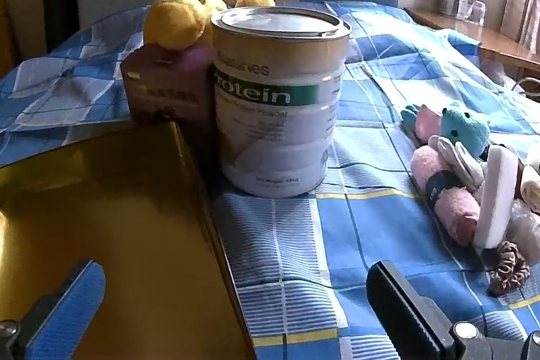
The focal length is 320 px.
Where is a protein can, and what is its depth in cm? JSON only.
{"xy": [278, 61], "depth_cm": 22.8}
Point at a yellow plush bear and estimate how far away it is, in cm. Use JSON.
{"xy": [179, 20], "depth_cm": 27.8}
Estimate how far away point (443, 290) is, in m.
0.207
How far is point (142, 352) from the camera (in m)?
0.195
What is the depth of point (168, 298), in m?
0.230
